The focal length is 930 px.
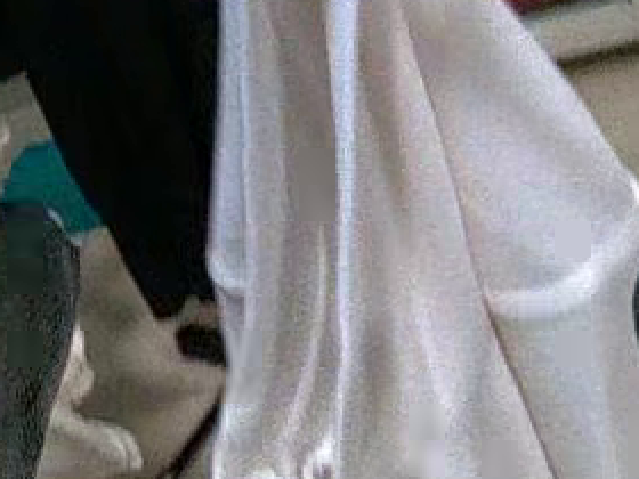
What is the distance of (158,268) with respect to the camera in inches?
34.91

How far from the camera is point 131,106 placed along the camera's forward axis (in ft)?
2.63

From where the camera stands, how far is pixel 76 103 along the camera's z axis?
810 mm

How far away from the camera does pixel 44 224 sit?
3.07 inches

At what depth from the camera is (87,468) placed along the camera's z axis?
27.46 inches
